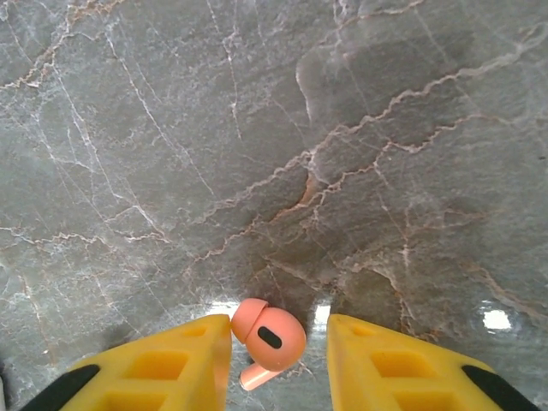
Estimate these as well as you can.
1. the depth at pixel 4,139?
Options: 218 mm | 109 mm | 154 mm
109 mm
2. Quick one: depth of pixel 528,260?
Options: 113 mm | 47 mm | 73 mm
73 mm
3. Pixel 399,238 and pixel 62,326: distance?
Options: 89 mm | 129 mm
129 mm
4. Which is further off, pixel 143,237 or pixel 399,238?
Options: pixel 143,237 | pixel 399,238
pixel 143,237
